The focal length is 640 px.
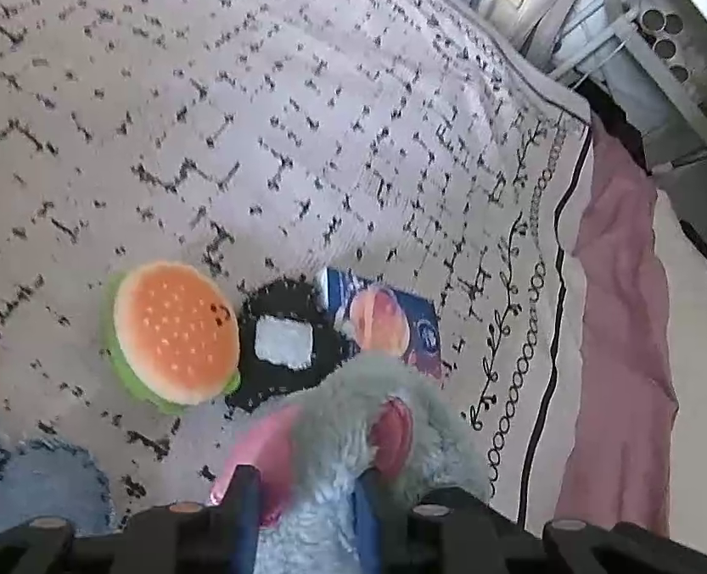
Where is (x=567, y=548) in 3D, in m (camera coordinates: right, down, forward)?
(0.032, 0.038, 0.084)

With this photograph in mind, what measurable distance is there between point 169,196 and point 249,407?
0.349 ft

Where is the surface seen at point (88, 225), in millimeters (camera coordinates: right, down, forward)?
(-113, -28, 253)

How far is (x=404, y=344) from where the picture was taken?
305 millimetres

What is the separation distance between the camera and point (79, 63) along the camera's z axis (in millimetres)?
288

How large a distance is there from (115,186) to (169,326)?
85mm

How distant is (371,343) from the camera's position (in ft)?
0.957

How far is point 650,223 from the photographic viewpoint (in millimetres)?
597

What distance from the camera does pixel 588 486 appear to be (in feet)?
1.211

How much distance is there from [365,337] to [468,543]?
0.204m

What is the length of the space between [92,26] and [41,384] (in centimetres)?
20.5

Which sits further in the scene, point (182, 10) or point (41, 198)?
point (182, 10)

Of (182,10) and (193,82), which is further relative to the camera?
(182,10)

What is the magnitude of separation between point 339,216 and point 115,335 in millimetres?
153

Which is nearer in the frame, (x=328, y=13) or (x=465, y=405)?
(x=465, y=405)

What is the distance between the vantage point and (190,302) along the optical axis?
23.4 centimetres

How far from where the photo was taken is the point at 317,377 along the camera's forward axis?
0.259 meters

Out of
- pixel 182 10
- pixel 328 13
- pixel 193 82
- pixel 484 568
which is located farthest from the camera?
pixel 328 13

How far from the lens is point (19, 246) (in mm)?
231

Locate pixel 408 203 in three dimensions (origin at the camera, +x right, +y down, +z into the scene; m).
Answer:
(0.033, -0.050, 0.380)

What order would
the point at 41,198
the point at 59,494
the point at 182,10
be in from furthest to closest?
1. the point at 182,10
2. the point at 41,198
3. the point at 59,494

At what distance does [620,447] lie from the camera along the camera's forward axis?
39.5cm

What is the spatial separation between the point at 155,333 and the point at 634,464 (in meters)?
0.329
